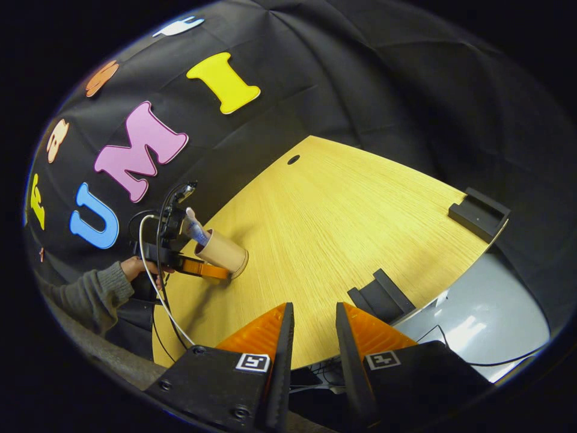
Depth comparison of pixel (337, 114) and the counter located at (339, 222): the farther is pixel (337, 114).
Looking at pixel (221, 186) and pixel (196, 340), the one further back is pixel (221, 186).
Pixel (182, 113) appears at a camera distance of 52.0 centimetres.
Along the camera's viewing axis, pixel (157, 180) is 63.2 centimetres out.
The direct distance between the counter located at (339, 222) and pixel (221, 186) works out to 60.9 centimetres.
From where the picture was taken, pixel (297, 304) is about 25.8 centimetres away.
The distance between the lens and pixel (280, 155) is 78.2 centimetres.
